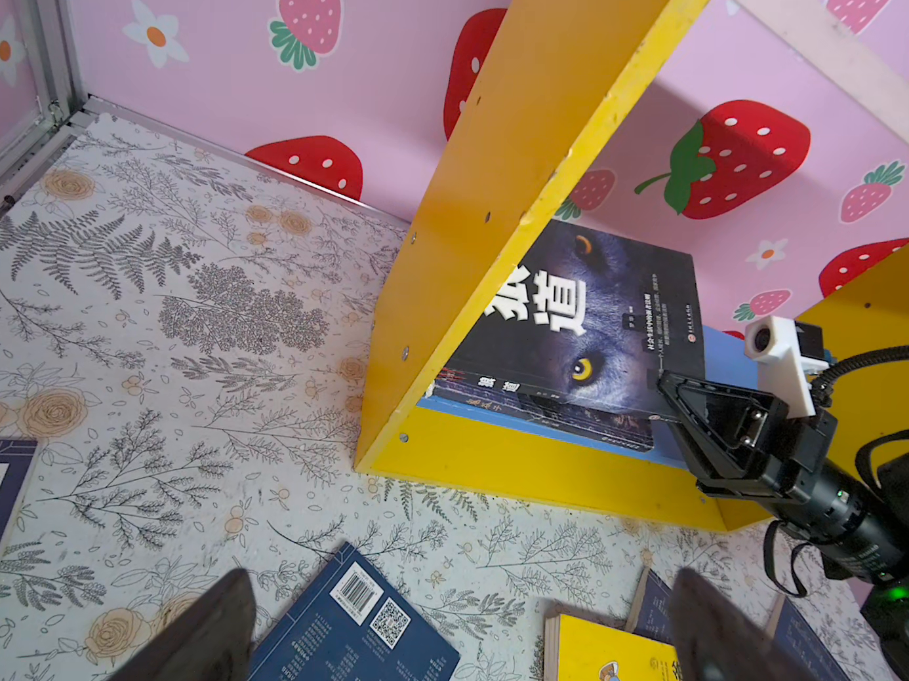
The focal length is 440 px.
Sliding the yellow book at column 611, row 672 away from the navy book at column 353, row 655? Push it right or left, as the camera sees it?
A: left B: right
B
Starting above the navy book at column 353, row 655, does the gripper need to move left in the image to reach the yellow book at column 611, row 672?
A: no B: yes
A
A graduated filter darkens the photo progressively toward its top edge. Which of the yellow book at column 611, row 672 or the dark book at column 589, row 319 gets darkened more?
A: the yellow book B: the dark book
B
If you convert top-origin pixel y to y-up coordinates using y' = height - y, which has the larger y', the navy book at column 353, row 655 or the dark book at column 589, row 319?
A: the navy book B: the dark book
B
